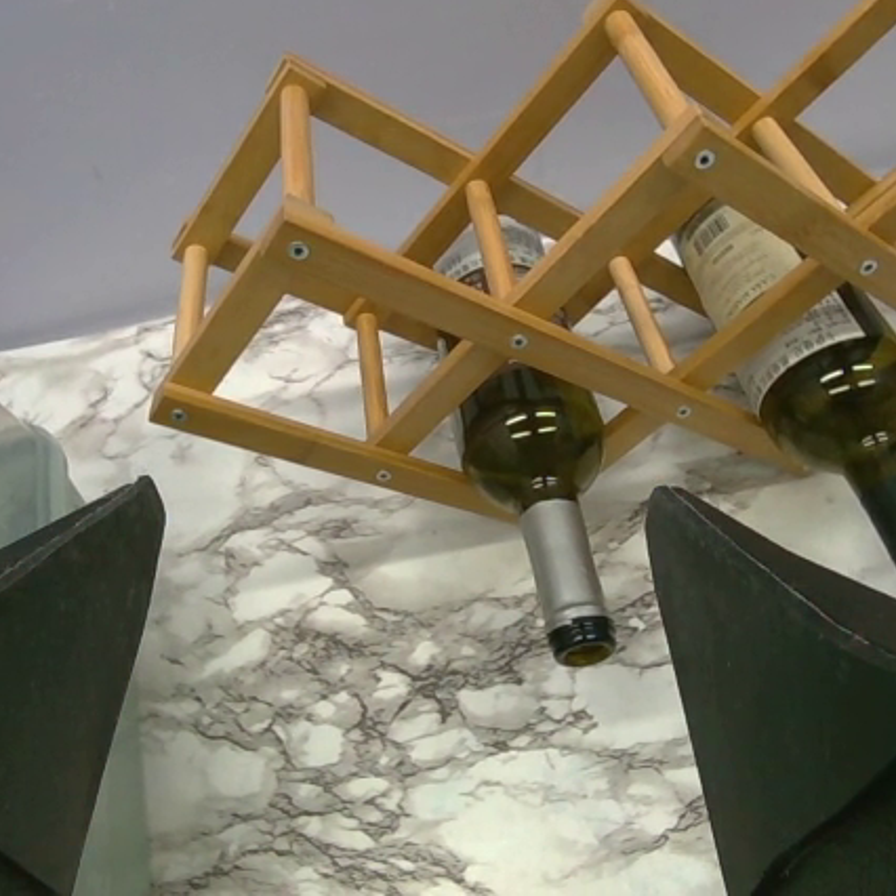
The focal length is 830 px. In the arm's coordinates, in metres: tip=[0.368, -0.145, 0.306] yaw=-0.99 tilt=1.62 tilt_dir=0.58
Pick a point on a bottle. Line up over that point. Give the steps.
Bottle: at (833, 385)
Going straight down, the gripper lands at: (523, 884)
Offset right in the picture: about 0.162 m
Offset up in the picture: about 0.171 m
Picture right, in the arm's axes = (cos(yaw), sin(yaw)) = (cos(-0.99), sin(-0.99)) = (0.549, -0.836)
Picture up, in the arm's axes = (-sin(yaw), cos(yaw)) = (0.836, 0.549)
Move = offset right * picture right + offset up * picture up = 0.162 * (0.549, -0.836) + 0.171 * (0.836, 0.549) = (0.232, -0.042) m
New position = tip + move = (0.368, -0.145) + (0.232, -0.042) = (0.600, -0.187) m
Distance to move = sqrt(0.232^2 + (-0.042)^2) = 0.236 m
Lined up before moving (within 0.02 m)? 0.236 >= 0.02, so no
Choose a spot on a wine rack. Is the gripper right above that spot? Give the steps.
Wine rack: at (735, 144)
Going straight down, the gripper lands at: (523, 884)
Offset right in the picture: about 0.107 m
Offset up in the picture: about 0.181 m
Picture right, in the arm's axes = (cos(yaw), sin(yaw)) = (cos(-0.99), sin(-0.99)) = (0.549, -0.836)
Picture up, in the arm's axes = (-sin(yaw), cos(yaw)) = (0.836, 0.549)
Move = offset right * picture right + offset up * picture up = 0.107 * (0.549, -0.836) + 0.181 * (0.836, 0.549) = (0.210, 0.010) m
New position = tip + move = (0.368, -0.145) + (0.210, 0.010) = (0.578, -0.135) m
Distance to move = sqrt(0.210^2 + 0.010^2) = 0.210 m
Lined up (within 0.02 m)? 0.210 >= 0.02, so no
